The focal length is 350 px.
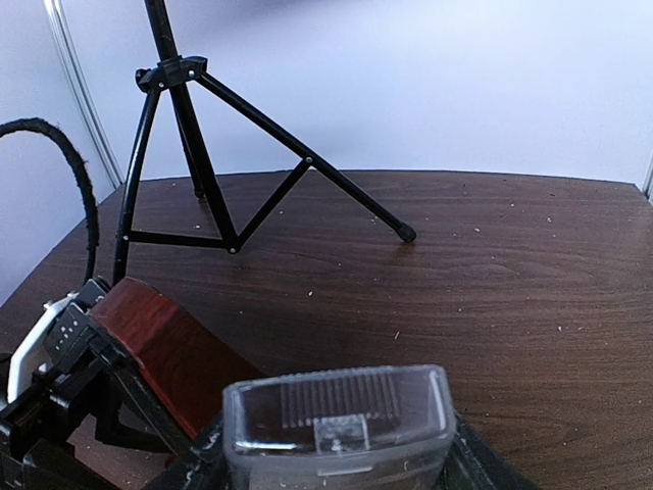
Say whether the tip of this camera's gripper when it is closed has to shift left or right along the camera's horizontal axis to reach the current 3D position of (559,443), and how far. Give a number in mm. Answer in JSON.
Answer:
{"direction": "right", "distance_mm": 178}

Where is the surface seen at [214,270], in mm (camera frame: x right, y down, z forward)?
(-151, 36, 432)

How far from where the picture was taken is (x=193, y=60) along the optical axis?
283 mm

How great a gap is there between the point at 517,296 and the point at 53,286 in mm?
685

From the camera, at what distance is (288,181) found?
0.365m

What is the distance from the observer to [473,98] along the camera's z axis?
18.45 inches

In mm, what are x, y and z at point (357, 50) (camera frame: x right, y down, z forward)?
(41, -292, 472)

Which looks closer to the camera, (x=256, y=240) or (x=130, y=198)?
(x=130, y=198)

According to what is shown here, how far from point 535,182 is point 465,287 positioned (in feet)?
0.895

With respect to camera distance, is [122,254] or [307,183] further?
[307,183]

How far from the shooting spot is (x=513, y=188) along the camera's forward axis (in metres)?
0.480

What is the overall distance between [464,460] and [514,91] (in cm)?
53.2

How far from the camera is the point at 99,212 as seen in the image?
2.106 feet

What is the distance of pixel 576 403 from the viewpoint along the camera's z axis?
8.66 inches

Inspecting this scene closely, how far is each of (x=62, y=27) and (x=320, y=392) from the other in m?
0.923

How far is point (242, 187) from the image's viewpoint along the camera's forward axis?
605 mm

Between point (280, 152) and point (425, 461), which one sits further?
point (280, 152)

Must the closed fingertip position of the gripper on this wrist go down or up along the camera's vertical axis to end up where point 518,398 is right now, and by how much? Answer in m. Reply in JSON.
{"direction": "down", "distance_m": 0.076}

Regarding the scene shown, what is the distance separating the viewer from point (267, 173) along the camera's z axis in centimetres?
63.7

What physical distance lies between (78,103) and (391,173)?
742 millimetres

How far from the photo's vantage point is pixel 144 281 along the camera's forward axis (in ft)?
1.424

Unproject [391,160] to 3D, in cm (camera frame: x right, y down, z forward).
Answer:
(10.2, -13.8, 57.2)

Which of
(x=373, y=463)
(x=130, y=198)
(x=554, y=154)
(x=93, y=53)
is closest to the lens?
(x=373, y=463)

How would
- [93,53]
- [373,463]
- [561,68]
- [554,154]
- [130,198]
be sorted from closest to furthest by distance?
[373,463] → [130,198] → [561,68] → [554,154] → [93,53]

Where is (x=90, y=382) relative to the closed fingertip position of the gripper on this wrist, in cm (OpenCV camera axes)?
(-15.9, 3.7, 8.4)

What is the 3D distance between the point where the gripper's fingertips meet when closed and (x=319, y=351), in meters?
0.228

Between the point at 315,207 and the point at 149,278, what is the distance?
0.864ft
